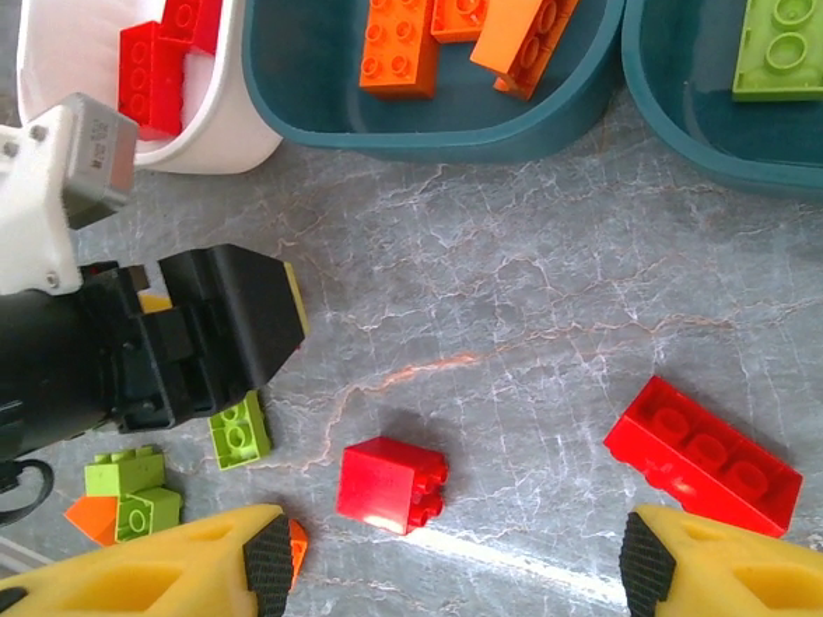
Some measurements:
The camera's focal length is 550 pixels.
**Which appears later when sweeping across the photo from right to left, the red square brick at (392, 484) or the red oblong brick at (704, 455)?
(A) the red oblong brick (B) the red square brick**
(B) the red square brick

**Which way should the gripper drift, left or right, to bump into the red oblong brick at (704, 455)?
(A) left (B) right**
(B) right

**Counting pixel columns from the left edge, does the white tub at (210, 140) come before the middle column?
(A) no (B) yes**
(B) yes

